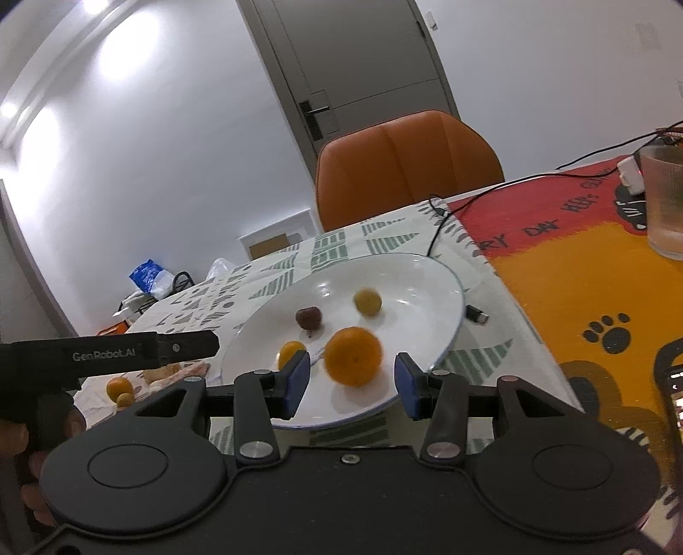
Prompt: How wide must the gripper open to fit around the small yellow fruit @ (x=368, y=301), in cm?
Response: Maybe 2.3 cm.

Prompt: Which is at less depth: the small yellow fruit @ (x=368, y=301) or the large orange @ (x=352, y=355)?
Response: The large orange, by the look of it.

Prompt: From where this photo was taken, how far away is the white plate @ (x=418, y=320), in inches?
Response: I'd estimate 9.9 in.

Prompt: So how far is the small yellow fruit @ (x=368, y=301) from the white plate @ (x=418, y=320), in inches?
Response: Looks like 2.0 in.

